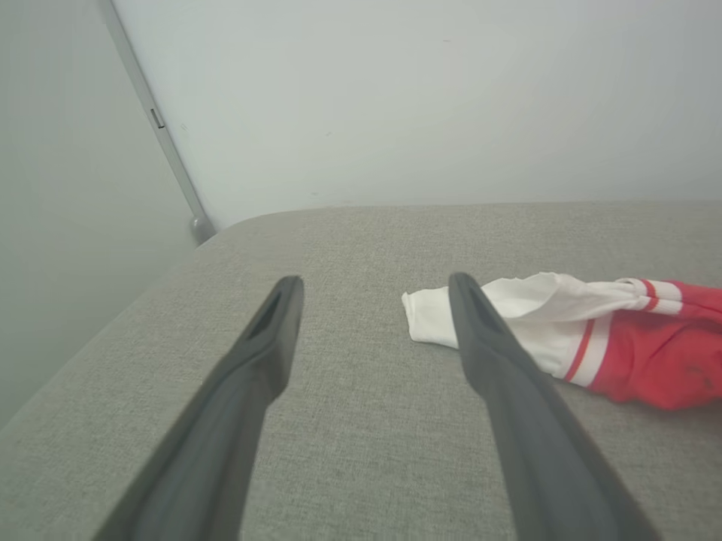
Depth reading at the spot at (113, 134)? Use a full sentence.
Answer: The distance from the camera to the spot at (113, 134) is 636 millimetres.
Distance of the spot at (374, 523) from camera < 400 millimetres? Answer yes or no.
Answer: Yes
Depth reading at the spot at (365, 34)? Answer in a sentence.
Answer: The camera's distance to the spot at (365, 34) comes out to 527 millimetres.
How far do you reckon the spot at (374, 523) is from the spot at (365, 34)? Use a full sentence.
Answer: The actual distance between the spot at (374, 523) and the spot at (365, 34) is close to 586 millimetres.
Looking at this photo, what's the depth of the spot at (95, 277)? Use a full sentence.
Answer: Seen from the camera, the spot at (95, 277) lies at a depth of 628 millimetres.
